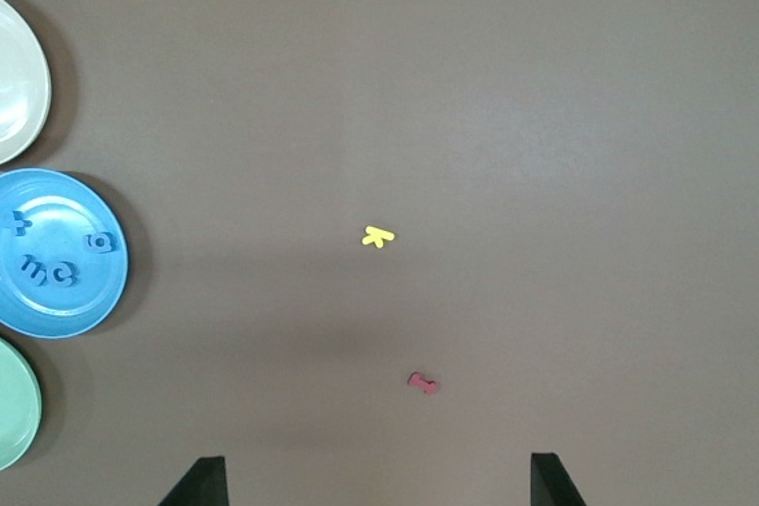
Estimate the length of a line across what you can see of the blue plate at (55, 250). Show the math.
Physical size ≈ 19.4 cm
Opposite edges: (55, 172), (55, 337)
Size in pixels = 337 - 172 = 165 px
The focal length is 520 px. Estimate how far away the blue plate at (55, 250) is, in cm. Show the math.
Depth = focal length · physical size / size in pixels = 520 · 19.4 / 165 = 61.1 cm
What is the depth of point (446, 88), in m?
0.571
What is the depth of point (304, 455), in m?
0.649
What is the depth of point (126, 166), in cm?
59.8
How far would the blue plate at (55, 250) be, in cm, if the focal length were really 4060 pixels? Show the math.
Depth = focal length · physical size / size in pixels = 4060 · 19.4 / 165 = 477.4 cm
